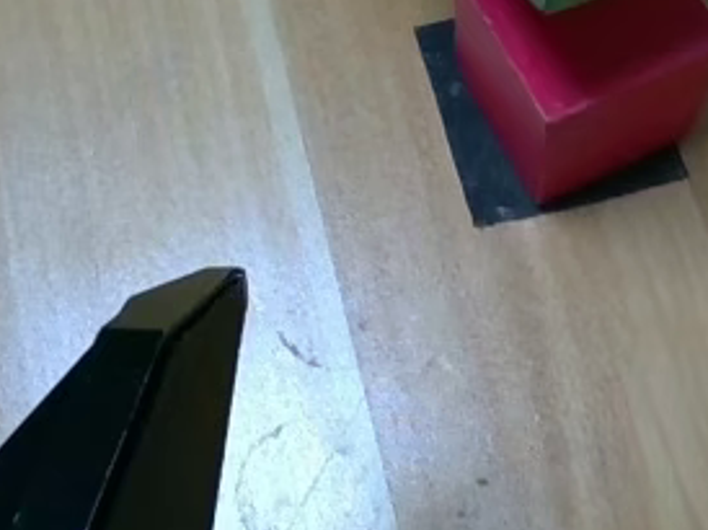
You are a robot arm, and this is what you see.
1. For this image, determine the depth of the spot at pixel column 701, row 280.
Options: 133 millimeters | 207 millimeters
207 millimeters
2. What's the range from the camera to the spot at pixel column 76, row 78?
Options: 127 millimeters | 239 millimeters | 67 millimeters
239 millimeters
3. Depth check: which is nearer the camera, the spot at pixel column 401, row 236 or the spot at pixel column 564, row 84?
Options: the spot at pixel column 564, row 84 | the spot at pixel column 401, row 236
the spot at pixel column 564, row 84
